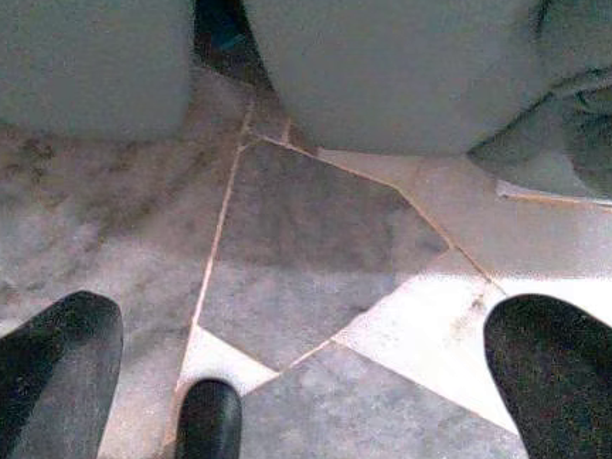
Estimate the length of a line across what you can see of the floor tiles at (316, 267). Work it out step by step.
True span ~ 22.8 cm
Edges: (277, 367), (353, 174)
Apparent span = sqrt((353 - 277)**2 + (367 - 174)**2) = 207 px
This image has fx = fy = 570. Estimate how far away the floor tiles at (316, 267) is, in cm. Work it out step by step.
Depth = focal length * true span / apparent span = 570 * 22.8 / 207 = 62.8 cm
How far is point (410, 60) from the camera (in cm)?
31.5
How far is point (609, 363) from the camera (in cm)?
7.3
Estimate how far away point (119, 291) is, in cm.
63.6
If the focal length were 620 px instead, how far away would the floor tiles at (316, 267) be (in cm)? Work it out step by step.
Depth = focal length * true span / apparent span = 620 * 22.8 / 207 = 68.3 cm
